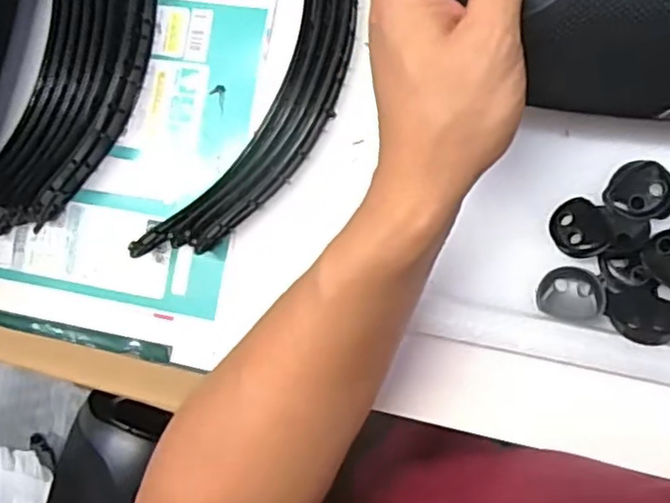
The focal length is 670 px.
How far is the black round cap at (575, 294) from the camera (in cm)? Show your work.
Edge pixels: (535, 294), (605, 294)
Real span ≈ 4.0 cm
Apparent span = 605 - 535 = 70 px
Depth = focal length × real span / apparent span = 670 × 4.0 / 70 = 38.3 cm
